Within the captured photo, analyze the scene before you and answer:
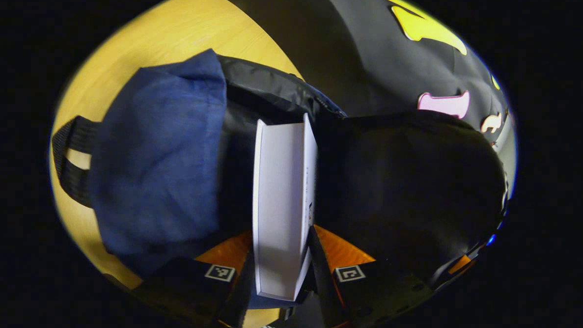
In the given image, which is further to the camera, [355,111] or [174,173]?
[355,111]

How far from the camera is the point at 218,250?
85 mm

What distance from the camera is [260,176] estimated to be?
10.4 cm

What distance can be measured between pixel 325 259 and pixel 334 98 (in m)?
0.506

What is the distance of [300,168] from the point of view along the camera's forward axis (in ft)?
0.332

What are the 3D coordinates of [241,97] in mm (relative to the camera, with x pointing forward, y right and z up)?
(138, -49, 75)

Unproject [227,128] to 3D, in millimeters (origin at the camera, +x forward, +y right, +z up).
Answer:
(141, -63, 39)

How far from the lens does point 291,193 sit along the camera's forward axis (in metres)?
0.099

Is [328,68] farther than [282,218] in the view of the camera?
Yes

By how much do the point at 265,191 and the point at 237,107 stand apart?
107mm

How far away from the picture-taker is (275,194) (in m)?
0.100

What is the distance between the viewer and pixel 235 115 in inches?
5.80

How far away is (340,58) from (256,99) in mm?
309

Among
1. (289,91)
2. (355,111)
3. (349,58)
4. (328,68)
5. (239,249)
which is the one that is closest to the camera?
(239,249)

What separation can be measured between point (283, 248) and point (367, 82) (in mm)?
467

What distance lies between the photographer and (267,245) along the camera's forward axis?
95 millimetres

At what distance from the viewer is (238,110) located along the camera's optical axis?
0.490 ft

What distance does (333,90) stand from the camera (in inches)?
16.64

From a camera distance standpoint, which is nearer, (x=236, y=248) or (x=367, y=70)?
(x=236, y=248)

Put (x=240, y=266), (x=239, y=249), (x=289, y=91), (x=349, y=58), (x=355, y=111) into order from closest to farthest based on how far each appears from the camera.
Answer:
(x=240, y=266), (x=239, y=249), (x=289, y=91), (x=349, y=58), (x=355, y=111)

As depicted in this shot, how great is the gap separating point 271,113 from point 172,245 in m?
0.182

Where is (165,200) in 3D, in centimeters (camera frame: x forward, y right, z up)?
(8.5, -9.2, -3.0)

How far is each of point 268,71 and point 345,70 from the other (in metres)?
0.309
